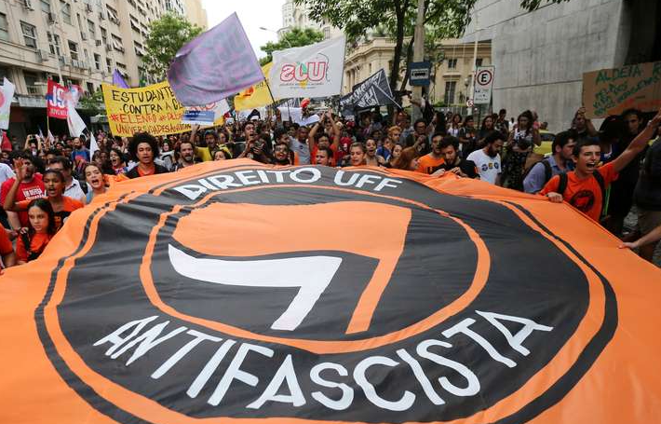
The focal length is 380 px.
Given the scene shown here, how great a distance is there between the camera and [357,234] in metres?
2.65

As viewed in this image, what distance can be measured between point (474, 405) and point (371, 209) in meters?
1.68

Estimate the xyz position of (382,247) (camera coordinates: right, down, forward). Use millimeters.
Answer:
(350, 241, 2553)

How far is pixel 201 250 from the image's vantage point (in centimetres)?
259

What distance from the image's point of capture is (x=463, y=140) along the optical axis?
960cm

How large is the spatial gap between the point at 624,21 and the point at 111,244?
59.0ft

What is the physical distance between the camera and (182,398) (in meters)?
1.55

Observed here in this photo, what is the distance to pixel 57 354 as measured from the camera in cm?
175

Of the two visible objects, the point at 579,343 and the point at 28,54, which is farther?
the point at 28,54

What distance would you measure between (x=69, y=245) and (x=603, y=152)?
241 inches

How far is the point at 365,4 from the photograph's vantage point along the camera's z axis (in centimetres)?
1526

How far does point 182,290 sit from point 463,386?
160 cm

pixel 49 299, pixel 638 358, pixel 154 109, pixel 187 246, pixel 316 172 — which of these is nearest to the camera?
pixel 638 358

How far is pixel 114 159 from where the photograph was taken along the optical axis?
23.1ft

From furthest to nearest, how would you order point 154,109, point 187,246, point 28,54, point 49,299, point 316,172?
point 28,54
point 154,109
point 316,172
point 187,246
point 49,299

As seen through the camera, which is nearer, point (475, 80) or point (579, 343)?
point (579, 343)

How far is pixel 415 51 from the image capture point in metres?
11.6

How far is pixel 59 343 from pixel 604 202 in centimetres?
580

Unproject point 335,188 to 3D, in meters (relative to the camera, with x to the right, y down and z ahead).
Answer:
(0.04, -0.20, 3.33)

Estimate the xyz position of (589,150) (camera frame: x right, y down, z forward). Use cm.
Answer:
(236, -56, 345)

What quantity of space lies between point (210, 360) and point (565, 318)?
5.78 ft

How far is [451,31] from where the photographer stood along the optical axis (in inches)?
679

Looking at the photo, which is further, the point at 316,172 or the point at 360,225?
the point at 316,172
